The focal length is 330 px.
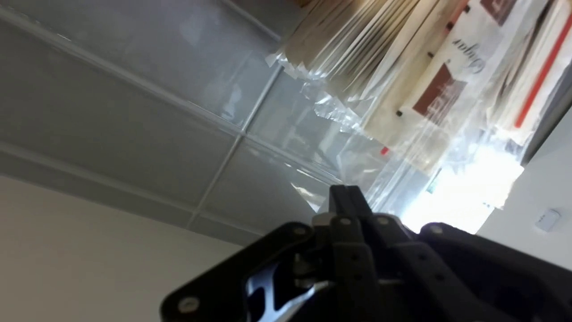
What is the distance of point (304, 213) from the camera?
434mm

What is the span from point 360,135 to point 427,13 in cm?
20.1

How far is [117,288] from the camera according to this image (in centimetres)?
26.7

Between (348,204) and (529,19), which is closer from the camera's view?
(348,204)

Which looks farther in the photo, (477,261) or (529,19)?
(529,19)

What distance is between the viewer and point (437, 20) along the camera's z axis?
232 millimetres

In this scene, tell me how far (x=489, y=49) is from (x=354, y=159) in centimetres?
22.5

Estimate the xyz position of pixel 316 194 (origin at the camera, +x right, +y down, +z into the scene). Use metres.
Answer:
(0.037, 0.041, 0.428)

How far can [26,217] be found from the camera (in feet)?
0.904

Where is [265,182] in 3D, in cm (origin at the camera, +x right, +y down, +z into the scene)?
(-2.7, 2.3, 39.3)

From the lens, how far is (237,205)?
1.283ft

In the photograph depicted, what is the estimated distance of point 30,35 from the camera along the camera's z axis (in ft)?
0.851

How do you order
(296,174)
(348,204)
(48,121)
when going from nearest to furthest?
1. (348,204)
2. (48,121)
3. (296,174)

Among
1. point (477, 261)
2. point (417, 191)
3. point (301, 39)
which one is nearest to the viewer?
point (477, 261)

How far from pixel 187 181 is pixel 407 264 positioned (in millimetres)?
298

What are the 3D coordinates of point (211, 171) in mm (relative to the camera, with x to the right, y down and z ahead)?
(-84, 10, 362)

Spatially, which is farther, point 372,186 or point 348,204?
point 372,186

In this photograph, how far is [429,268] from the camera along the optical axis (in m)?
0.092

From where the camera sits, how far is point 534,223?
2255 mm

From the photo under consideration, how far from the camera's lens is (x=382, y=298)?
0.080m

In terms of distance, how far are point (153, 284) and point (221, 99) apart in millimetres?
184

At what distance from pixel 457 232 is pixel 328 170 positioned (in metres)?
0.302

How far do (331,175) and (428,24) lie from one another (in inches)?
8.90
